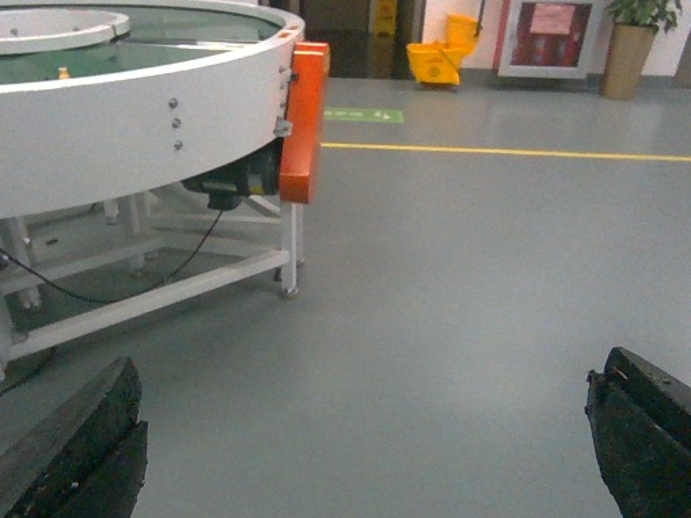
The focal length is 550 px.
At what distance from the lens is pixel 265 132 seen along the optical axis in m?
1.382

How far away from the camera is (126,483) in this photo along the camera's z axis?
4.14 inches

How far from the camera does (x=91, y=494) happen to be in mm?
79

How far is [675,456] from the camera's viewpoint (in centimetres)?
8.3

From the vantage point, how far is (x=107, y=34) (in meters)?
1.569

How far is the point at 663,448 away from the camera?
0.281 feet

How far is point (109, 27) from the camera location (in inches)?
61.57

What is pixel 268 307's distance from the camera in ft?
5.950

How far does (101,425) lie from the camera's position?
3.19 inches

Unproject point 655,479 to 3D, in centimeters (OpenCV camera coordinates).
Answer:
(5.0, 3.6, 9.1)
